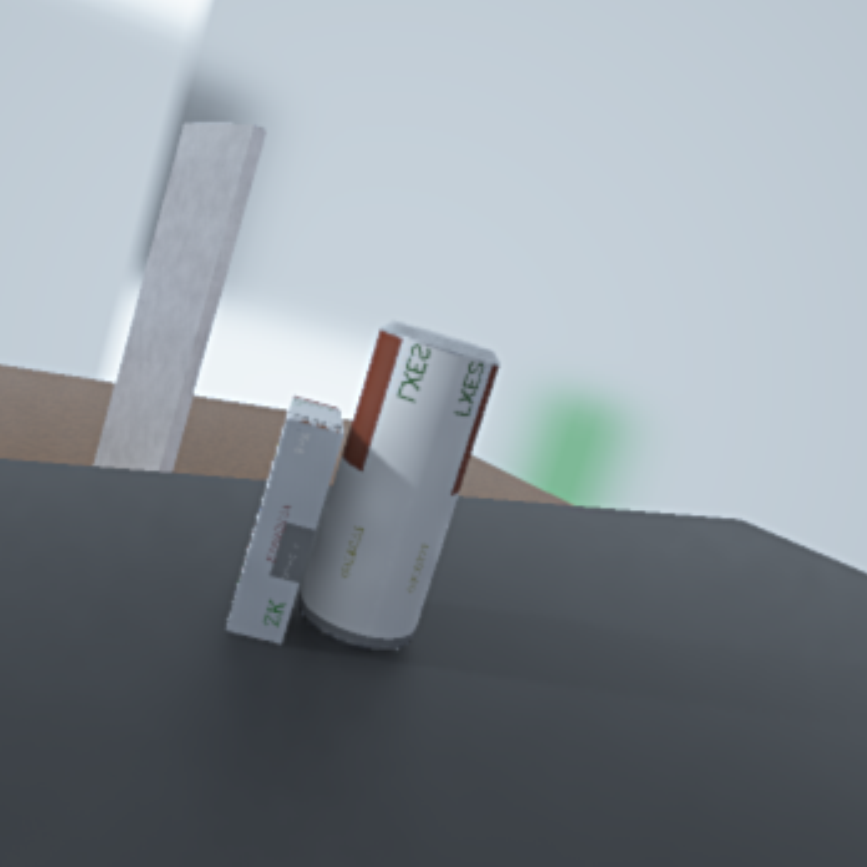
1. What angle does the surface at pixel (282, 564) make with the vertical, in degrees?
0
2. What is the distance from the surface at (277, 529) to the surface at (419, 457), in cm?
6
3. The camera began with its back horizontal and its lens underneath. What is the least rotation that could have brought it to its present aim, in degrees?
81
